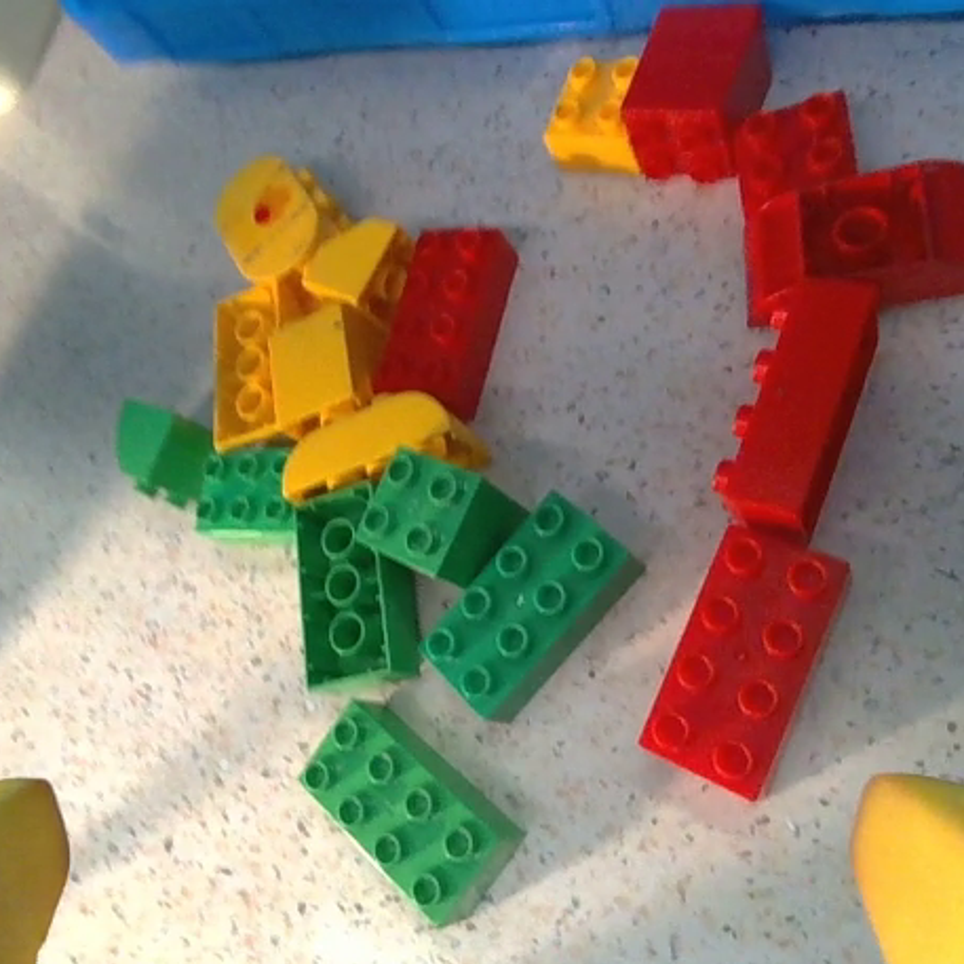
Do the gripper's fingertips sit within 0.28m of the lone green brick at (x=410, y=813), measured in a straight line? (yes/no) Yes.
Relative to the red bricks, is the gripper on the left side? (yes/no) Yes.
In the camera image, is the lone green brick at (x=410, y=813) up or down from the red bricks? Down.
